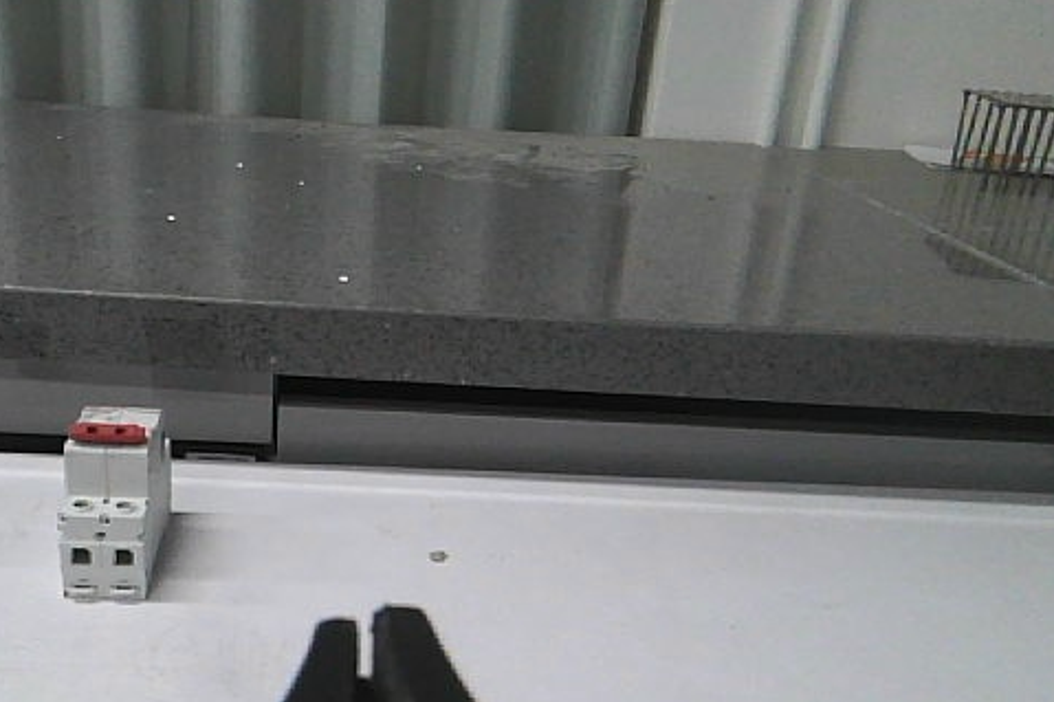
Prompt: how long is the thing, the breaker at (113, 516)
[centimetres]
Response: 8.3 centimetres

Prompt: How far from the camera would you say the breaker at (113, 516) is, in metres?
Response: 0.451 metres

